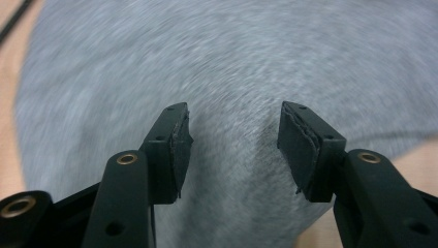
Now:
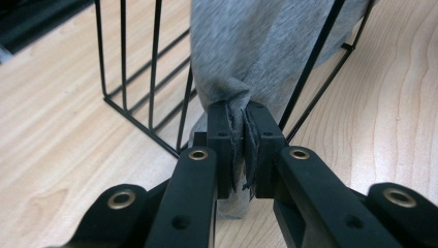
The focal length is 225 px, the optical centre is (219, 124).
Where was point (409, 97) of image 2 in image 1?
out of view
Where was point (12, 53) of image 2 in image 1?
out of view
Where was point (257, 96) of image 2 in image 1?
moved
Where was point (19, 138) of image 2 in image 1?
out of view
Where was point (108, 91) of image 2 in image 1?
out of view
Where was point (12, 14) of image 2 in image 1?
out of view
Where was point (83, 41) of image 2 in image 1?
out of view
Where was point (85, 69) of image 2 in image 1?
out of view
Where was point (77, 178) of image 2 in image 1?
out of view
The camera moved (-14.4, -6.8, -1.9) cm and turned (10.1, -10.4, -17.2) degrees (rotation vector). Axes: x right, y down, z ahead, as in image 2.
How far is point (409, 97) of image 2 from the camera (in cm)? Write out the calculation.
In image 1: out of view, so can't triangulate
Depth ≈ 19.6 cm
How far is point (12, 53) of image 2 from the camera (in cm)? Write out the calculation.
In image 1: out of view, so can't triangulate
Depth ≈ 123.1 cm
